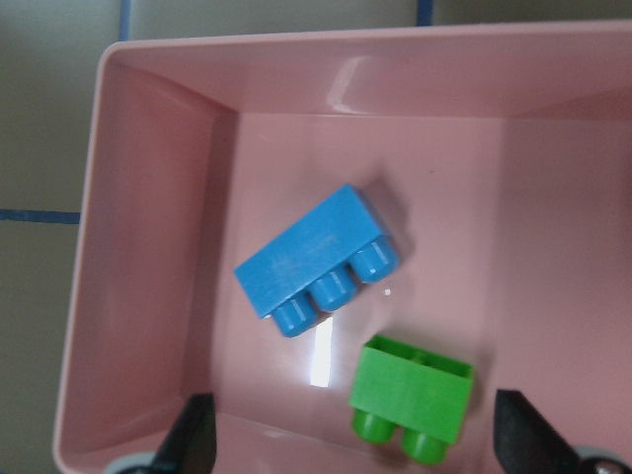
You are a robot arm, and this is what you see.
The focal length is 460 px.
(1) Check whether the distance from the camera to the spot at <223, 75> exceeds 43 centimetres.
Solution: No.
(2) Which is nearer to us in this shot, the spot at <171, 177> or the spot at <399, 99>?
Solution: The spot at <399, 99>.
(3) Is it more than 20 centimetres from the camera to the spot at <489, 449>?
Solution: Yes.
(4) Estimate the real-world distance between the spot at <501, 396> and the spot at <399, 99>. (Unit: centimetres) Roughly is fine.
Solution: 19 centimetres.
